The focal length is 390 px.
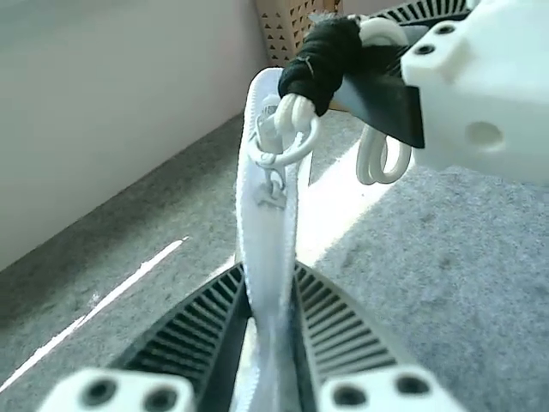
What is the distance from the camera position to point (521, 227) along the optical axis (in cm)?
33.5

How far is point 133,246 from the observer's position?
43.0 centimetres

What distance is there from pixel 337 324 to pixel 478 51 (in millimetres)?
84

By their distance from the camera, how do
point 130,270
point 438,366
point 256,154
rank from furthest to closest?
point 130,270, point 438,366, point 256,154

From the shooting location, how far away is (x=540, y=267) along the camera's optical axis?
300 millimetres

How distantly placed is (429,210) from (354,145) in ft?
0.493

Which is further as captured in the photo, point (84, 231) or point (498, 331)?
point (84, 231)

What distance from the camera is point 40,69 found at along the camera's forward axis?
414 millimetres

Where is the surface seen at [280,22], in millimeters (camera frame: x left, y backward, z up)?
(-9, -580, 272)

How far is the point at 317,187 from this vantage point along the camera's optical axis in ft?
1.449

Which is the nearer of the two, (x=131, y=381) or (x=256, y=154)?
(x=131, y=381)

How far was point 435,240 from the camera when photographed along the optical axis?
34.4cm

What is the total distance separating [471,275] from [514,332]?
0.053 m

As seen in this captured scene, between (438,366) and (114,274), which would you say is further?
(114,274)

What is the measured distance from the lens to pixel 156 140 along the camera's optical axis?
54.6 cm

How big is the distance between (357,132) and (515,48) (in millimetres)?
420

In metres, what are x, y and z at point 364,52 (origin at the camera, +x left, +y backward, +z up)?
(-0.033, -0.142, 0.056)

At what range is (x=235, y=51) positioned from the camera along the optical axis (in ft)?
1.959

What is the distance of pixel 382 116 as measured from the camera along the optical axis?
0.432ft

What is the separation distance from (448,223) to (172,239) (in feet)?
0.919

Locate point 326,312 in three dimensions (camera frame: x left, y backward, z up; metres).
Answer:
(-0.014, -0.104, -0.029)

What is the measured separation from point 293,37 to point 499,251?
0.420 meters

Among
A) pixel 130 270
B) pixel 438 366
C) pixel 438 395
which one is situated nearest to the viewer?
pixel 438 395
